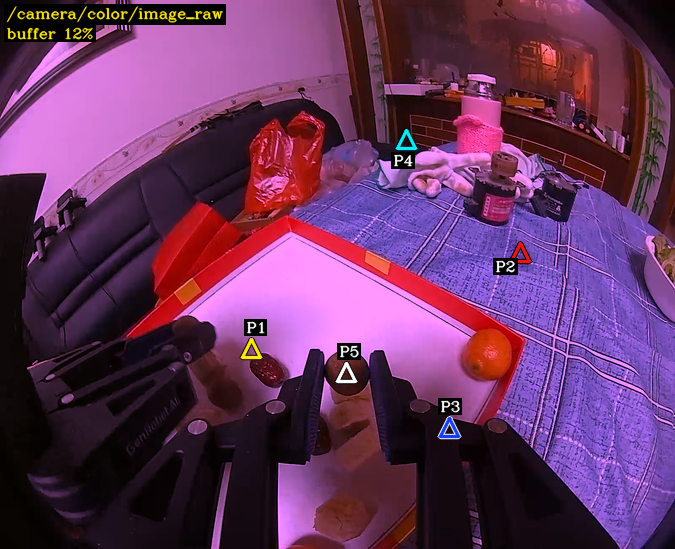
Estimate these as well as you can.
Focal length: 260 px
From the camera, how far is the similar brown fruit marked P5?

Estimated at 4.3 inches.

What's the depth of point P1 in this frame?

7.7 inches from the camera.

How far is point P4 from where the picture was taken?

Around 47.1 inches.

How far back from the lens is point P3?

About 2.5 inches from the camera.

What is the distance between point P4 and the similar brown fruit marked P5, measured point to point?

It comes to 55.6 inches.

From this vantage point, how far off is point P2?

9.2 inches or so.

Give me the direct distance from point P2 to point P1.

Roughly 11.1 inches.

